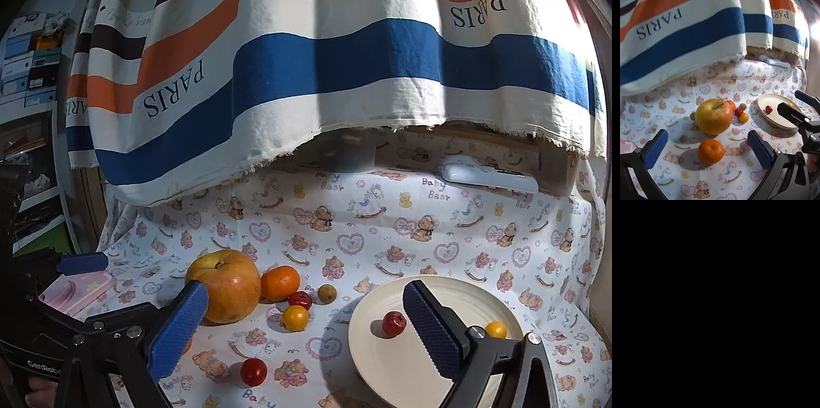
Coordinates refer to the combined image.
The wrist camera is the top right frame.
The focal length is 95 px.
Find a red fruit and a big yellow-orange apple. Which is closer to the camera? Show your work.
Red fruit: pixel (768, 109), depth ≈ 25.4 cm
Big yellow-orange apple: pixel (714, 116), depth ≈ 18.2 cm
Compare the depths: 18.2 < 25.4
Answer: big yellow-orange apple
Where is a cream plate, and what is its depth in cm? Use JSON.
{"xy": [767, 118], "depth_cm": 22.0}
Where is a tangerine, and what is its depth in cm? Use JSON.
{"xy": [711, 151], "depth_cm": 14.8}
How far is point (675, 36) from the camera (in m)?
0.166
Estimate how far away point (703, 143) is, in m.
0.163
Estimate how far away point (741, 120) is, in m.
0.241
